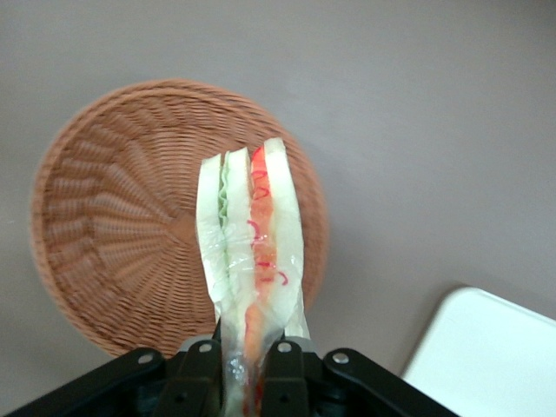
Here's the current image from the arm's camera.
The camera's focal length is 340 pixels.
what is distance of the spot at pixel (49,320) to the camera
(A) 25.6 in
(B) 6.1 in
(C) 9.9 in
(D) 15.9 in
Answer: (D) 15.9 in
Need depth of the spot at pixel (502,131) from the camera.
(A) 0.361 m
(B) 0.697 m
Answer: (A) 0.361 m
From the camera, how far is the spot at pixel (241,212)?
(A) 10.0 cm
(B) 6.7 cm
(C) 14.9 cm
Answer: (C) 14.9 cm
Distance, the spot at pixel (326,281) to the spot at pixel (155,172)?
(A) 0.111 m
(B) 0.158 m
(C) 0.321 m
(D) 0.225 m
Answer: (D) 0.225 m
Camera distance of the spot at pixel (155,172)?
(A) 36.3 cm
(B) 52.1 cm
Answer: (A) 36.3 cm
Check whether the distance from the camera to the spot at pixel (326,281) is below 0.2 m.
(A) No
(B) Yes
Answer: (A) No
